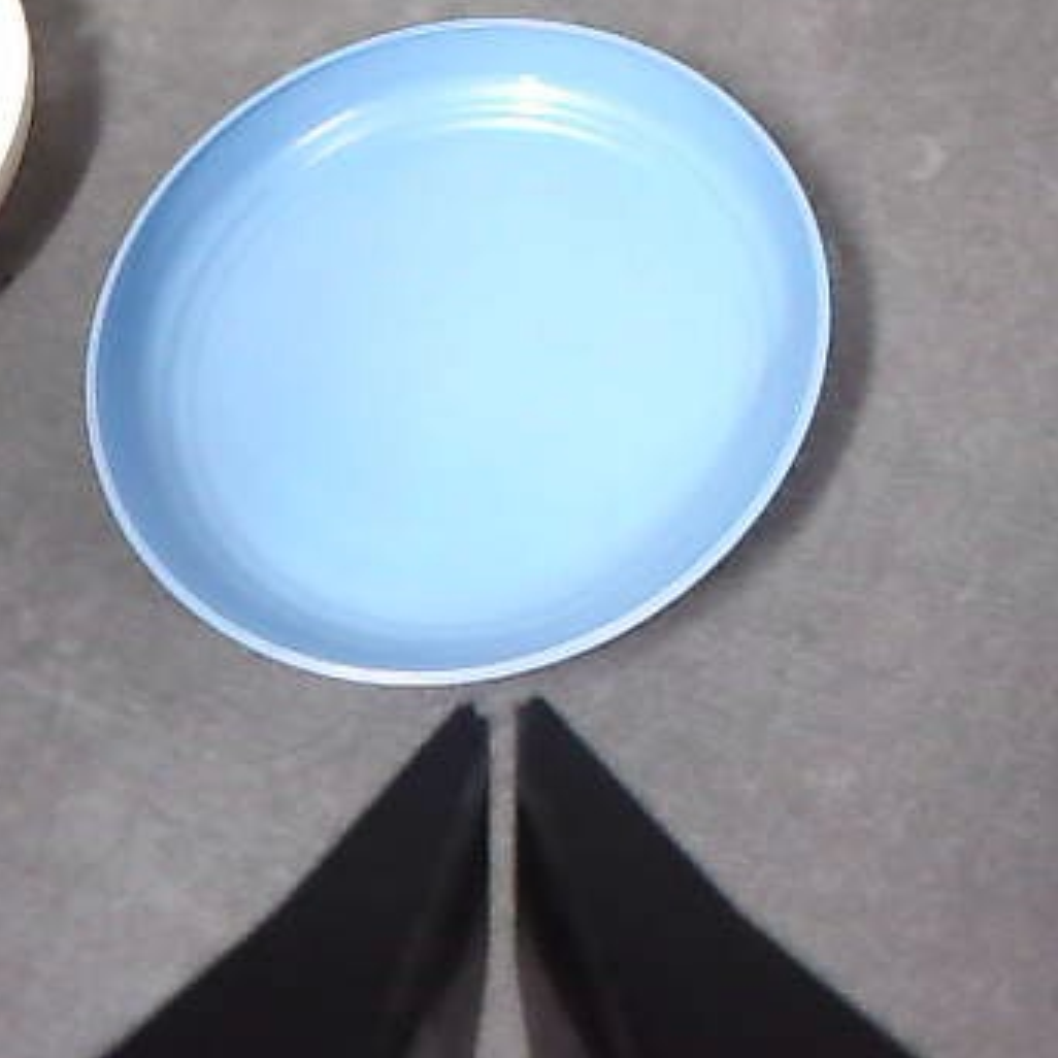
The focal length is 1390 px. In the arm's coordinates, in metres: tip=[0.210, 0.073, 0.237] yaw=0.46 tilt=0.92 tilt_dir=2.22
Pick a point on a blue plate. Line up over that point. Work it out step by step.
Blue plate: pixel (459, 348)
Where the gripper would land: (717, 1041)
Offset right in the picture ~ -0.058 m
Offset up in the picture ~ 0.176 m
Picture right, in the arm's axes = (cos(yaw), sin(yaw)) = (cos(0.46), sin(0.46)) = (0.896, 0.444)
Picture up, in the arm's axes = (-sin(yaw), cos(yaw)) = (-0.444, 0.896)
Move = offset right * picture right + offset up * picture up = -0.058 * (0.896, 0.444) + 0.176 * (-0.444, 0.896) = (-0.130, 0.132) m
Goal = tip + move = (0.210, 0.073) + (-0.130, 0.132) = (0.080, 0.205) m
Length of the move = sqrt((-0.130)**2 + 0.132**2) = 0.185 m
Lined up before the move (within 0.02 m)? 0.185 >= 0.02, so no
